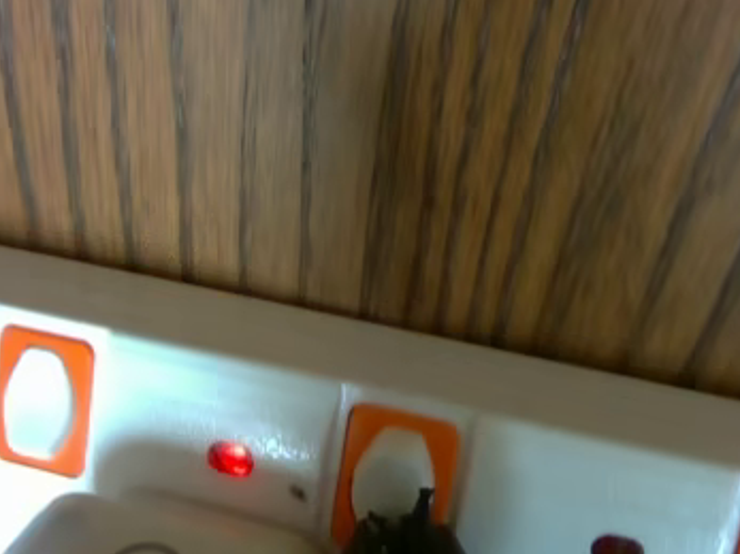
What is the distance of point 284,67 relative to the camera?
0.311 ft

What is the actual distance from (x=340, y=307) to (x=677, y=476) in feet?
0.179

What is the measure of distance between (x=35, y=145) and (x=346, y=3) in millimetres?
55

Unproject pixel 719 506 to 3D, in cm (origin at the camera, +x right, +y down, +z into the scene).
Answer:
(4.5, 2.9, 8.5)

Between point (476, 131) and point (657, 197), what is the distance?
0.026m

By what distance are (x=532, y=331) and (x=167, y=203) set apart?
5.9cm

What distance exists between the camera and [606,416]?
0.091 metres

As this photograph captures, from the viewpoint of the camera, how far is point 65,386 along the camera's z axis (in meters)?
0.103

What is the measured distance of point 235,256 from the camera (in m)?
0.111

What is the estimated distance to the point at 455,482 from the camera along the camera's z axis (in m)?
0.092

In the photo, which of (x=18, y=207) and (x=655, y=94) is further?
(x=18, y=207)

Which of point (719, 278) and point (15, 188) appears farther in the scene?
point (15, 188)

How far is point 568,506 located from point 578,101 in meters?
0.053

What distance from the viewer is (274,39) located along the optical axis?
93mm

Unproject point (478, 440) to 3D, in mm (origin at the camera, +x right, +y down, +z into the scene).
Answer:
(15, 22, 91)

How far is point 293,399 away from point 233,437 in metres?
0.011

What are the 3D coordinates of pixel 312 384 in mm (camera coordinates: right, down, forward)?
(-8, 15, 95)

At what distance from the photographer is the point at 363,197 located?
10.1 centimetres

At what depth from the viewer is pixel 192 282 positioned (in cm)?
11.5

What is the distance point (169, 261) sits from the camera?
4.50 inches
